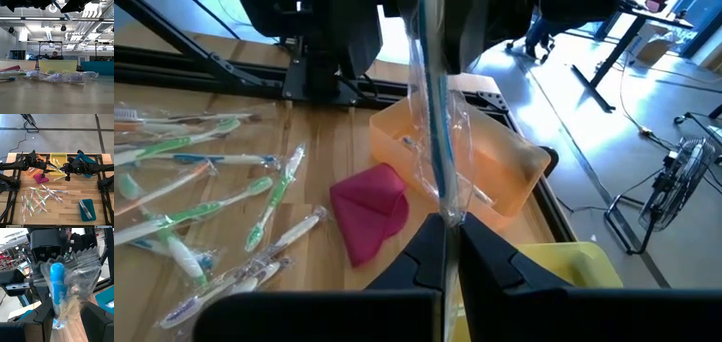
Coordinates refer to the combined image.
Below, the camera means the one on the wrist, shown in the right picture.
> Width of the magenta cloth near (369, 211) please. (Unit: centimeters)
about 9.8 centimeters
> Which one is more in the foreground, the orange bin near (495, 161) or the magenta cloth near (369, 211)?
the magenta cloth
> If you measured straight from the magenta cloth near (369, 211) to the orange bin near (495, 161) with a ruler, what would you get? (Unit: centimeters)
about 26.1 centimeters
